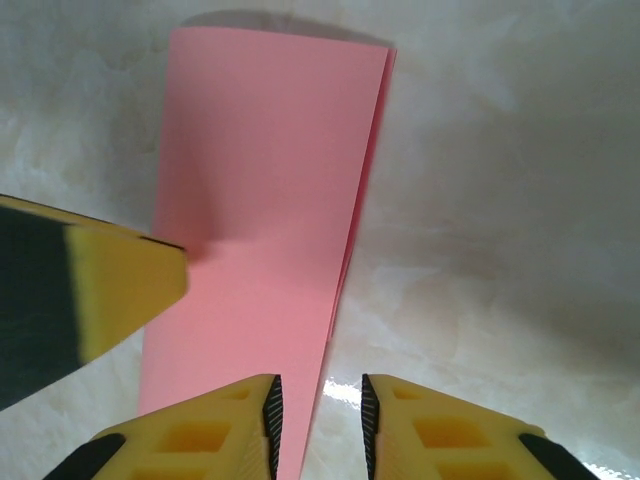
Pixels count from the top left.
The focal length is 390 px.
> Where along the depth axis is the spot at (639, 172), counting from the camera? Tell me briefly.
About 9.5 centimetres.
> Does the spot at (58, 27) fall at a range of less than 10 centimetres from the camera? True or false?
false
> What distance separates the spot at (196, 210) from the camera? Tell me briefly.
Around 17.4 centimetres.
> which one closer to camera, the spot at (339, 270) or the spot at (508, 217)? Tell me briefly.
The spot at (508, 217) is in front.
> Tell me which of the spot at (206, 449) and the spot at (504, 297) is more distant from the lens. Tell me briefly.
I think the spot at (504, 297).
